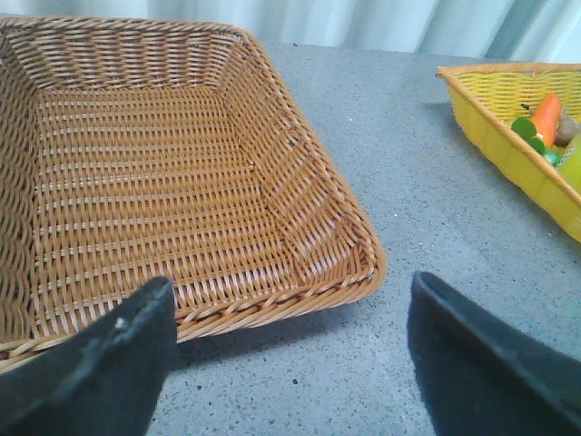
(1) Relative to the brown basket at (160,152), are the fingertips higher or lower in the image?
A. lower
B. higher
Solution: A
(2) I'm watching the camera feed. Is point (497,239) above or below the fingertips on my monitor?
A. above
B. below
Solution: A
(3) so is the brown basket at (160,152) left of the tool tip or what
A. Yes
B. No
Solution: A
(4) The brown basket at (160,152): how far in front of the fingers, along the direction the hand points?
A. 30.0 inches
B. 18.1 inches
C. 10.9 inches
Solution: C
